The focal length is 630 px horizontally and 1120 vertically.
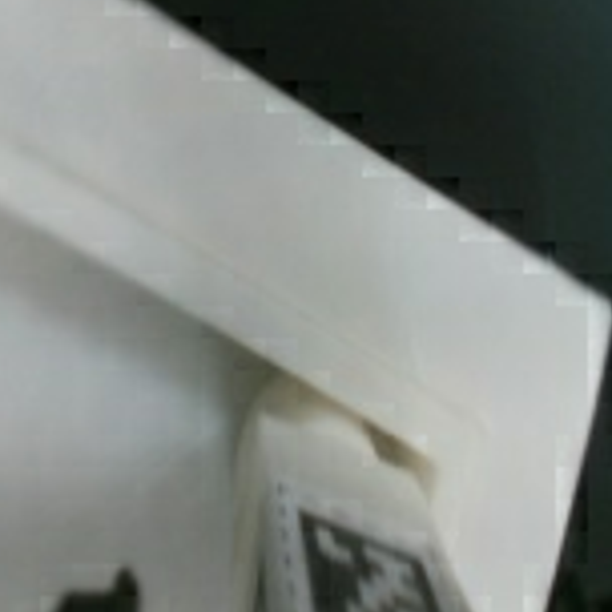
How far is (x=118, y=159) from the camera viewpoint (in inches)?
4.46

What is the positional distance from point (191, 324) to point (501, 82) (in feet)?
0.254

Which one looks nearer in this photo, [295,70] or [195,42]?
[195,42]

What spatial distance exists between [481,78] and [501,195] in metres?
0.016

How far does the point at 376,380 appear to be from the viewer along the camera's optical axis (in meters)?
0.122

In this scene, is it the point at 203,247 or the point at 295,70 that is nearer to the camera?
the point at 203,247

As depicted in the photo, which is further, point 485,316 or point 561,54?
point 561,54

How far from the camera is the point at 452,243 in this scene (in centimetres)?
12.0

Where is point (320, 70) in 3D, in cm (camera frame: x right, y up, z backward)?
(0.3, 3.0, -14.2)

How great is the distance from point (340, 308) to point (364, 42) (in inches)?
1.61

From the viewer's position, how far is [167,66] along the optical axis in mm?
112

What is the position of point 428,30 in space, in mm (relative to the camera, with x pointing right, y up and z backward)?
(28, 35, -143)

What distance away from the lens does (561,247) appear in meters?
0.151

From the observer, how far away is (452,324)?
4.79 inches

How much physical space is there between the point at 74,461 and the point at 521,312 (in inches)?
3.93

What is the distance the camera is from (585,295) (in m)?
0.124

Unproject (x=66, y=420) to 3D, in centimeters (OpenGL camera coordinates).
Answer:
(-5.5, -1.5, -14.6)

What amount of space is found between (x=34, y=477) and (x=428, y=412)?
9.0cm

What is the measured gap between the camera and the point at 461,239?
120 millimetres

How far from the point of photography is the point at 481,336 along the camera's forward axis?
4.81 inches

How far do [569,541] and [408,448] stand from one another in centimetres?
5.9
